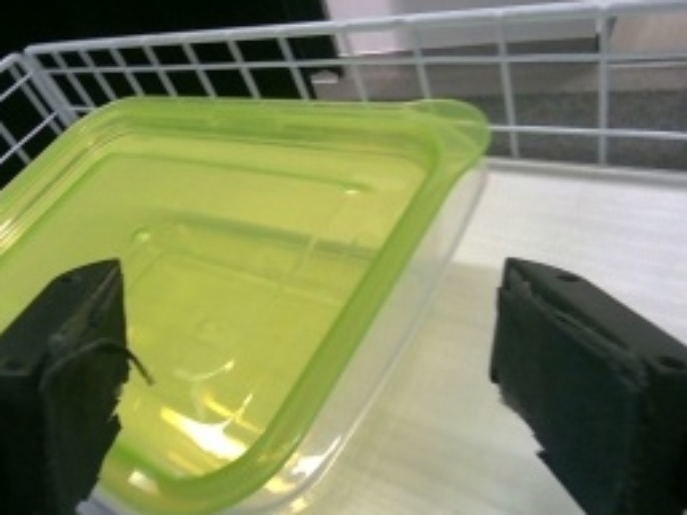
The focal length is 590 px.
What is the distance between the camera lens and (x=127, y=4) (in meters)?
1.320

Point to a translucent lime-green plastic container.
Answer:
[205,277]

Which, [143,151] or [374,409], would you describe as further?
[143,151]

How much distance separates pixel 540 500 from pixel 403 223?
6.4cm

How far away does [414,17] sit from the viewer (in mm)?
176

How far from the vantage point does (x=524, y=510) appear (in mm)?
125

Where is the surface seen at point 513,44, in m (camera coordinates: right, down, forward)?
(0.461, -0.588, 1.690)

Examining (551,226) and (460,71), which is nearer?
(551,226)

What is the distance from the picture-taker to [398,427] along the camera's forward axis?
0.144m

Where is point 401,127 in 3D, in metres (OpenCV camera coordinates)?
(0.013, -0.032, 0.146)

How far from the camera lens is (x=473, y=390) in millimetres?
146

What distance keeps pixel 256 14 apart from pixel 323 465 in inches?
56.57

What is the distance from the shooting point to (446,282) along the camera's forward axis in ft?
0.560

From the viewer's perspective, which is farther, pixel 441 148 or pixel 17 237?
pixel 17 237

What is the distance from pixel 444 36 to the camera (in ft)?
5.716

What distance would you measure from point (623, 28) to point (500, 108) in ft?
1.366

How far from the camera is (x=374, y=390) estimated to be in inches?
5.88

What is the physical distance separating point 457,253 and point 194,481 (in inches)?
4.27
